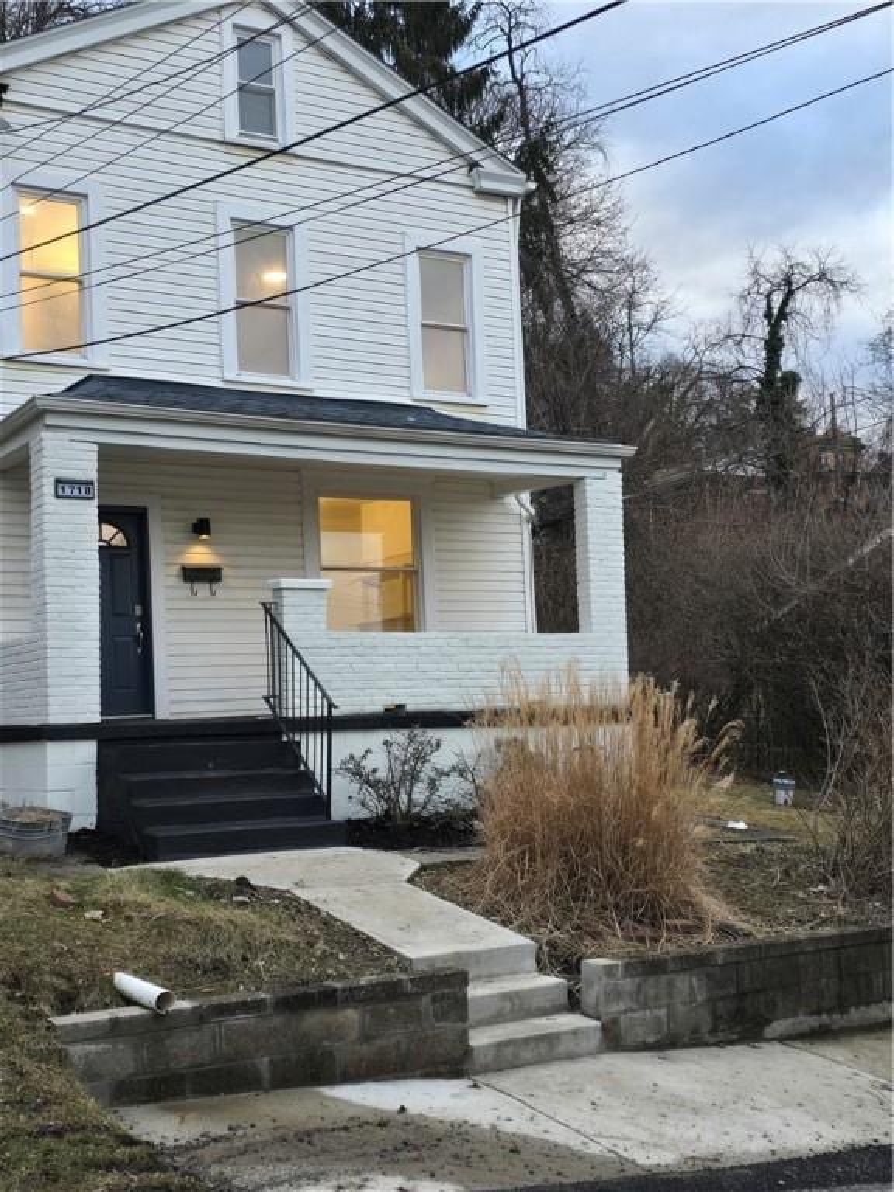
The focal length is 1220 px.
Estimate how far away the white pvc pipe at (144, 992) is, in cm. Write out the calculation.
Edge pixels: (112, 977), (175, 1003)
Real size ≈ 26.6 cm
Apparent size = √((175 - 112)² + (1003 - 977)²) = 68 px
Distance = focal length · real size / apparent size = 1220 · 26.6 / 68 = 477.2 cm
